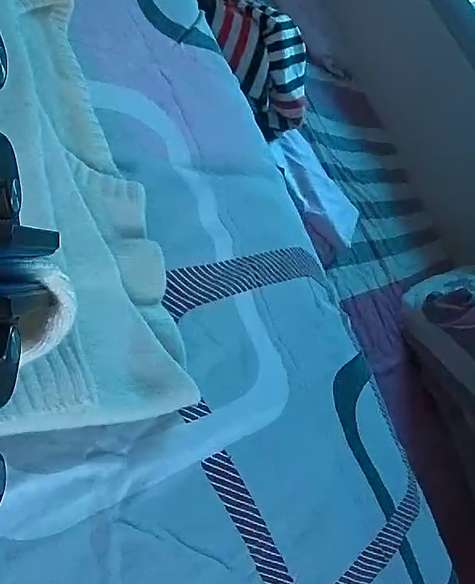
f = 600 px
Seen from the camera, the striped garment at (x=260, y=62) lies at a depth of ninety-nine centimetres.
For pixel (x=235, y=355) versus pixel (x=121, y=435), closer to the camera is pixel (x=121, y=435).
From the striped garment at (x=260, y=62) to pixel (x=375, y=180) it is seventy-two centimetres.
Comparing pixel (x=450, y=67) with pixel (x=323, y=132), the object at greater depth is pixel (x=450, y=67).
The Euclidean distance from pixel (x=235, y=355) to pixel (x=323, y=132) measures one hundred nineteen centimetres.
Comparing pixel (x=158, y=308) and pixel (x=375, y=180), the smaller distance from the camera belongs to pixel (x=158, y=308).
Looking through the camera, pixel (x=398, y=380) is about one hundred twenty centimetres away.
